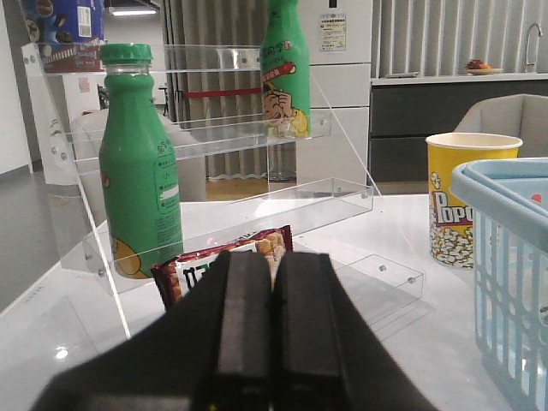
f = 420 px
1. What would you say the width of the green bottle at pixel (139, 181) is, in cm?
My estimate is 6.2 centimeters.
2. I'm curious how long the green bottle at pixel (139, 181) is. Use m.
Estimated 0.199 meters.
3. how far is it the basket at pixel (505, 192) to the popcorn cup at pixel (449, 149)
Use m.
Straight line: 0.255 meters.
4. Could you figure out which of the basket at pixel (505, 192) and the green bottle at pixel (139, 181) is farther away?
The green bottle, it's more distant.
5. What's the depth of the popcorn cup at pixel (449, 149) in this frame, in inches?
Looks like 21.7 inches.
